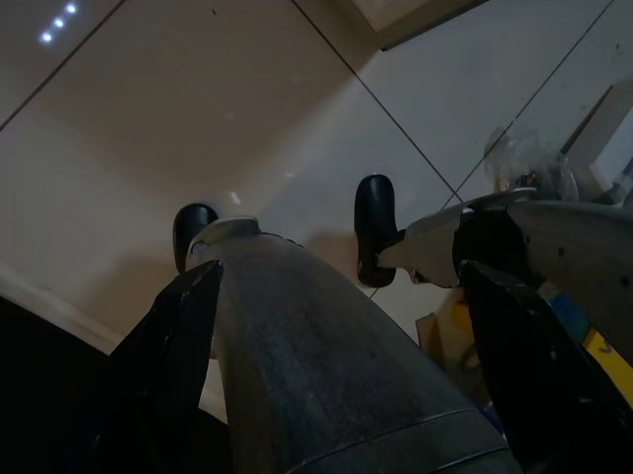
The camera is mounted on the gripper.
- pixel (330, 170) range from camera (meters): 0.660
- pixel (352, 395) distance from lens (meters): 0.111
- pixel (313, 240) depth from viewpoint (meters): 0.675
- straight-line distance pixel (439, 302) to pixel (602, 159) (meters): 0.400
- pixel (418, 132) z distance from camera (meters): 0.694
